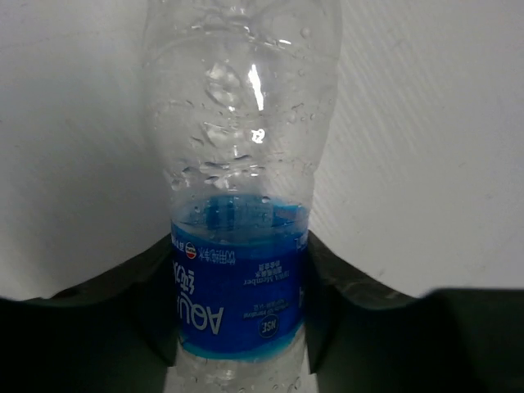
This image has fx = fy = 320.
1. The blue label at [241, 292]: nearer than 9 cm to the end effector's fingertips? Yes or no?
yes
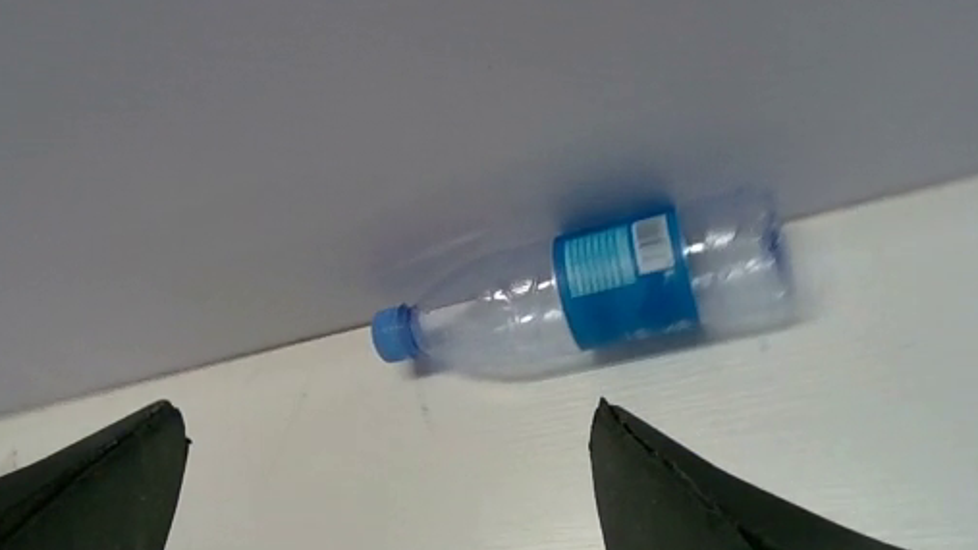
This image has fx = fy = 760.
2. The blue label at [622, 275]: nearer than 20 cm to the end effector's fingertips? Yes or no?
no
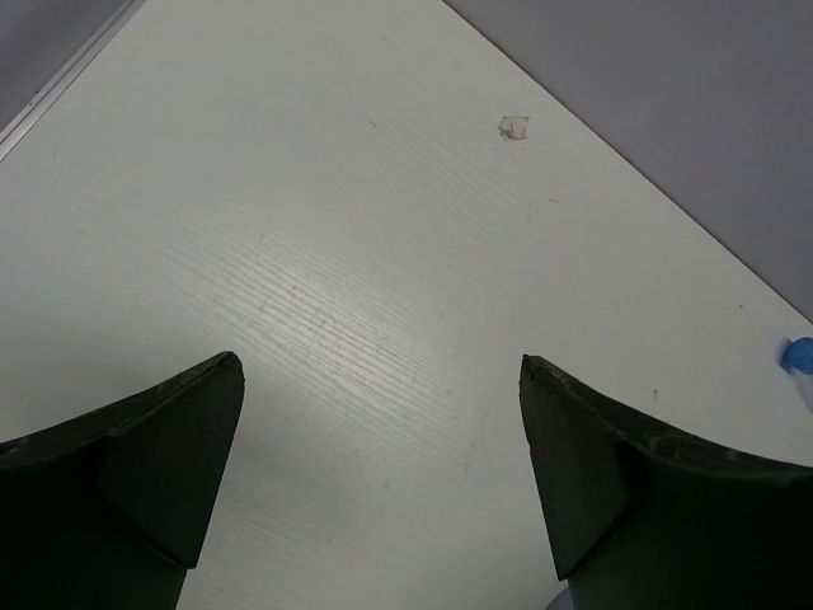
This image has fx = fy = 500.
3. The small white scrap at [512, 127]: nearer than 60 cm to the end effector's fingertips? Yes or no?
yes
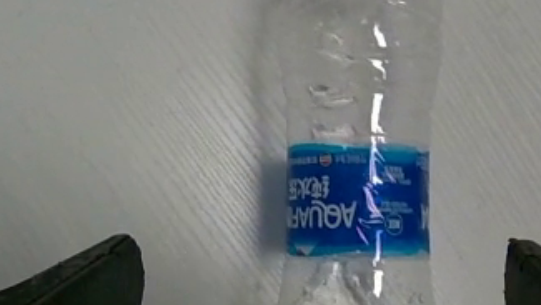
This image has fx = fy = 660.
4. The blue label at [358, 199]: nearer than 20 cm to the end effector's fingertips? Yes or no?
yes
